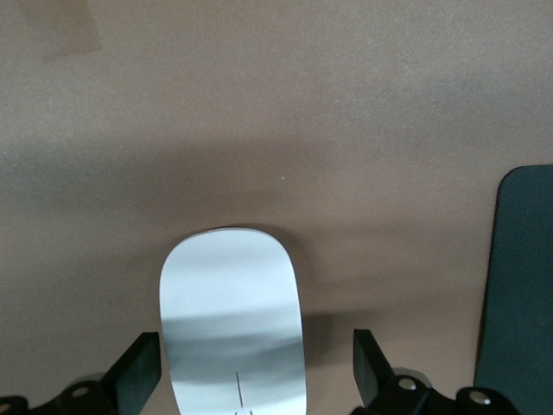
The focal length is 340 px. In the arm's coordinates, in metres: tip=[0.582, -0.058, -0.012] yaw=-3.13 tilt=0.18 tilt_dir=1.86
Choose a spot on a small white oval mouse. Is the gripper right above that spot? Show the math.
Small white oval mouse: at (234, 321)
Going straight down, the gripper lands at: (258, 337)
Gap right in the image ≈ -0.009 m
Gap up in the image ≈ 0.021 m
Image right, in the arm's axes = (cos(yaw), sin(yaw)) = (cos(-3.13), sin(-3.13)) = (-1.000, -0.012)
Image up, in the arm's axes = (-sin(yaw), cos(yaw)) = (0.012, -1.000)
Move = gap right × image right + gap up × image up = -0.009 × (-1.000, -0.012) + 0.021 × (0.012, -1.000) = (0.009, -0.021) m
New position = tip + move = (0.582, -0.058) + (0.009, -0.021) = (0.591, -0.079) m
Length of the move = √(0.009² + (-0.021)²) = 0.023 m
Lined up (within 0.02 m)? 0.023 ≥ 0.02, so no
